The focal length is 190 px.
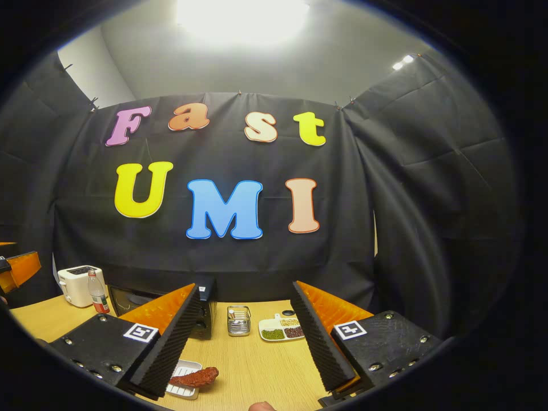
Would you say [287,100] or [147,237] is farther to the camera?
[287,100]

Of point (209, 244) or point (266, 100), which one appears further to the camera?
point (266, 100)

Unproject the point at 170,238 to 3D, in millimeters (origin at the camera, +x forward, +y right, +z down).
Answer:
(706, -452, 166)

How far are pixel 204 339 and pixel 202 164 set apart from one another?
0.818m

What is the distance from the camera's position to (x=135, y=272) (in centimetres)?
62.4

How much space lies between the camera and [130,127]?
73.6cm

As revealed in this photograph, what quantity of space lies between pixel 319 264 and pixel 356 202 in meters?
0.414

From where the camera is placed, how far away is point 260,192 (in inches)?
33.37

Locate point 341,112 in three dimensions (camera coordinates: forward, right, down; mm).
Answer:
(1140, 532, -774)

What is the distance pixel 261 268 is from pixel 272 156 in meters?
0.617

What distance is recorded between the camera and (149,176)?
28.48 inches

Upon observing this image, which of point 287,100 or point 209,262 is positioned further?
point 287,100

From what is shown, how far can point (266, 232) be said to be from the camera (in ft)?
2.690

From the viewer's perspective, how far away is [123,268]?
2.004 feet

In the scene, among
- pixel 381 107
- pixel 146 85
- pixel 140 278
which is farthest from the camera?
pixel 146 85

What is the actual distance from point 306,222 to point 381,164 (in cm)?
56.6

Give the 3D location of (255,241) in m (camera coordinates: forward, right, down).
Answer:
(0.799, -0.080, 0.183)

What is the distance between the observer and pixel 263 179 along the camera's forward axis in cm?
86.6

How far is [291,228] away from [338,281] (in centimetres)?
41.1

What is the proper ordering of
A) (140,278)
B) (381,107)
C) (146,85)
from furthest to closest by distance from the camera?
(146,85) > (381,107) > (140,278)

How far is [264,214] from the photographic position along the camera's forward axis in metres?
0.833

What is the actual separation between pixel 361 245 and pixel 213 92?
135.1 cm

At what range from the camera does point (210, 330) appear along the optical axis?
15.72 inches
